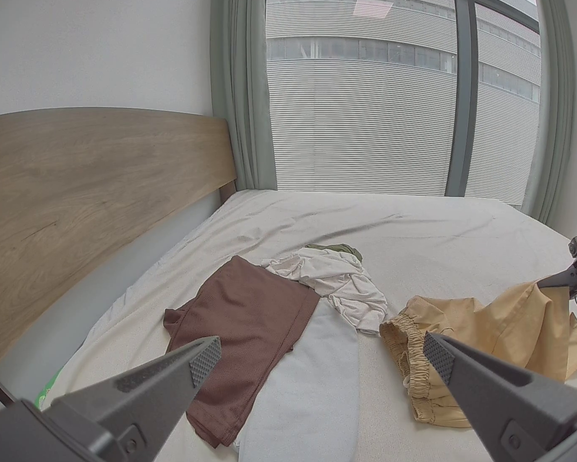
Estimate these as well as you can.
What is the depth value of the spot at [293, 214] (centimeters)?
99.6
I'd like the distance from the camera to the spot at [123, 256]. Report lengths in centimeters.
58.6
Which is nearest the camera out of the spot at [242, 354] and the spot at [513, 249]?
spot at [242, 354]
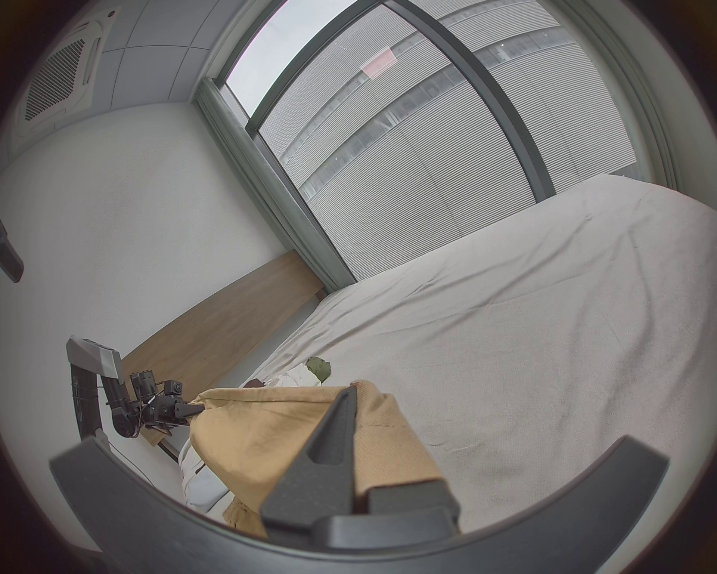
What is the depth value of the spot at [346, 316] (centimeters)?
89.3
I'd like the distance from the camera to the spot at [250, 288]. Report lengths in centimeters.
112.8
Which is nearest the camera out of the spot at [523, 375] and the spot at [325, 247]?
spot at [523, 375]
